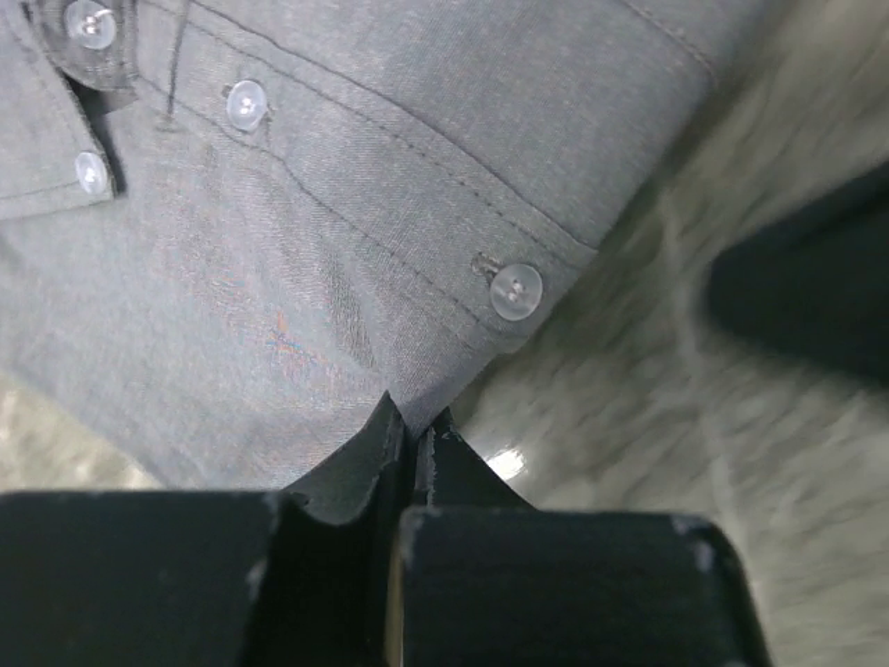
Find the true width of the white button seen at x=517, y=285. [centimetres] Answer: 1.2 centimetres
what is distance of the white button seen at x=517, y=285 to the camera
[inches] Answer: 4.8 inches
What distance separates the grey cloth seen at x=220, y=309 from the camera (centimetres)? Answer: 17.6 centimetres
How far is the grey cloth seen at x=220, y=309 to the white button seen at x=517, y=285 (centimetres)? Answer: 10.4 centimetres
